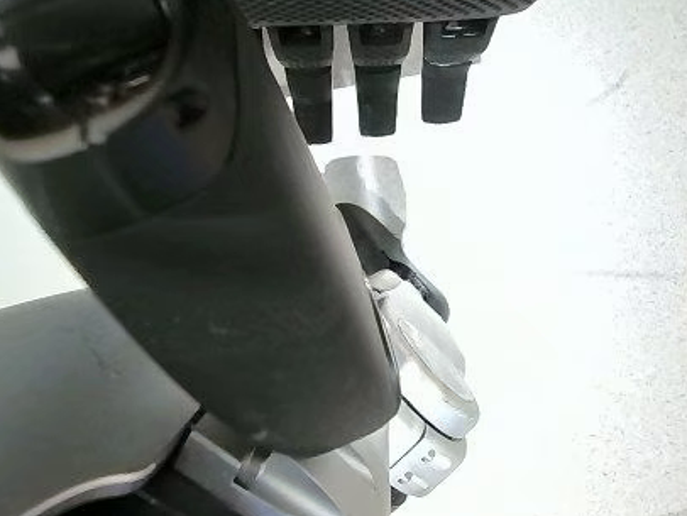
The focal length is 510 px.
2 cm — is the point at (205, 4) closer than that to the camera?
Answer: No.
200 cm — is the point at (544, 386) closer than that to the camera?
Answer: Yes.
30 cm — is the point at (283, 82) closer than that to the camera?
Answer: Yes.
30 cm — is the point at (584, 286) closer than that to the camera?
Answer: No.
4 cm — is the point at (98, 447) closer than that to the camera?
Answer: No.
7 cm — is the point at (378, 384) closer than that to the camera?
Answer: No.
